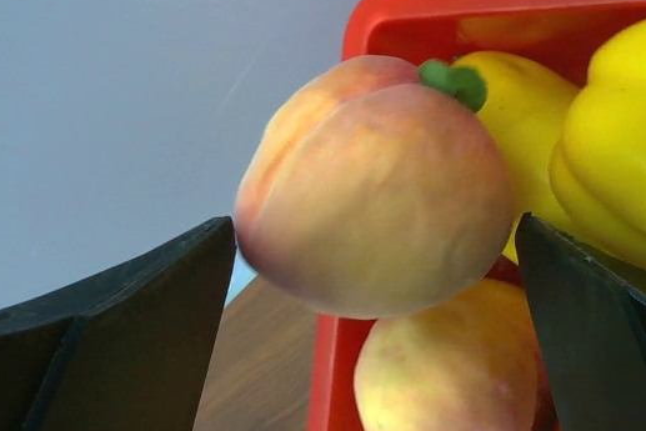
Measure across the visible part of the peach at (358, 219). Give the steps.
Actual size ≈ 6.5 cm
Edge pixels: (297, 297), (455, 100)
Size in the image = √((455 - 297)² + (297 - 100)²) = 253 px
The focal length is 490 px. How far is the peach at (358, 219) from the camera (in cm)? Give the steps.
Distance = focal length × actual size / size in the image = 490 × 6.5 / 253 = 12.6 cm
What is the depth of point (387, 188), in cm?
11.6
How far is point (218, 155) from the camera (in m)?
0.258
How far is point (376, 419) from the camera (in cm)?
16.9
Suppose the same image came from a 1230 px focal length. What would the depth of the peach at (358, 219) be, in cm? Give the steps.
Distance = focal length × actual size / size in the image = 1230 × 6.5 / 253 = 31.6 cm
